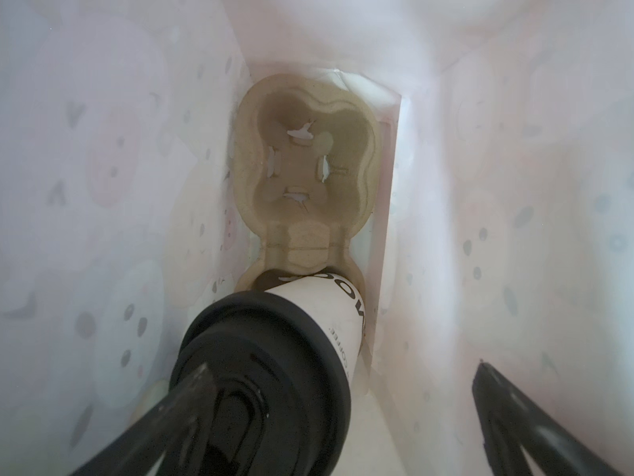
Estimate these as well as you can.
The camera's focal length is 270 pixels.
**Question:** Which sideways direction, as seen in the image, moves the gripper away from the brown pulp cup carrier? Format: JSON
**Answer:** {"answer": "right"}

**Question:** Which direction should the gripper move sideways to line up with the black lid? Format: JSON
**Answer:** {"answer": "left"}

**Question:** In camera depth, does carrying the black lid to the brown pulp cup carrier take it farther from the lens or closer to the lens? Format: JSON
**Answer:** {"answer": "farther"}

